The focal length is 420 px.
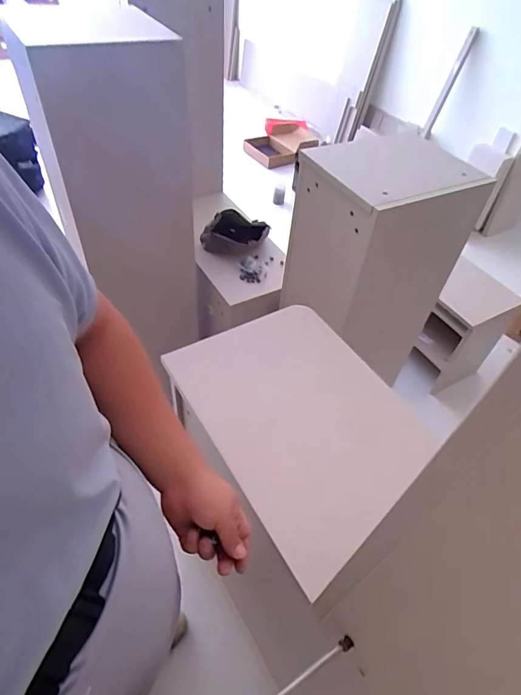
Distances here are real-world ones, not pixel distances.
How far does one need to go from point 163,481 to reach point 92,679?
0.723 feet

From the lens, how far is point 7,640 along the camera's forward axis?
9.88 inches

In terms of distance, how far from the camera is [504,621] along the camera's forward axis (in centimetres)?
46.1

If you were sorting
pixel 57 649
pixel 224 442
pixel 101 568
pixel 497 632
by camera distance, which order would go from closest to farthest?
pixel 57 649 → pixel 101 568 → pixel 497 632 → pixel 224 442

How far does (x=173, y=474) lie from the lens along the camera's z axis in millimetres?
525

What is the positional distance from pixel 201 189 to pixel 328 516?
146.4 cm

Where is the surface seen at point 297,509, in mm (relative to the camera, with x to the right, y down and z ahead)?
(61, 268, 700)

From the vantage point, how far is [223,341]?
79.5 centimetres

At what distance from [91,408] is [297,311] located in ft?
1.889

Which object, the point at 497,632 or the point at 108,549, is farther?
the point at 497,632

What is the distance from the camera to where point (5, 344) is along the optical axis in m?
0.267

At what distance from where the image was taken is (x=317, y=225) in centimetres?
109.9

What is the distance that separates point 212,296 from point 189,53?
736 millimetres

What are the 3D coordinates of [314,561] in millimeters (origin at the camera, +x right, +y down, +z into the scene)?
(86, 339, 670)

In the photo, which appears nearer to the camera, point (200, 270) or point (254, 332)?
point (254, 332)

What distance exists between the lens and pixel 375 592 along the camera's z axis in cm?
52.5

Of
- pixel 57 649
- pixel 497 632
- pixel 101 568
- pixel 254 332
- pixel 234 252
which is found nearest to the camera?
pixel 57 649

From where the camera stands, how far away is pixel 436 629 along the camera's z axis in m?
0.486

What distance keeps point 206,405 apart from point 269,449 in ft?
0.441

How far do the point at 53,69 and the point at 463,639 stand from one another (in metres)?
1.149

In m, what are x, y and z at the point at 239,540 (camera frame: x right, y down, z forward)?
(-0.027, 0.247, 0.540)

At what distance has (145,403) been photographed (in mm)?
526

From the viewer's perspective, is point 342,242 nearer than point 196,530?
No
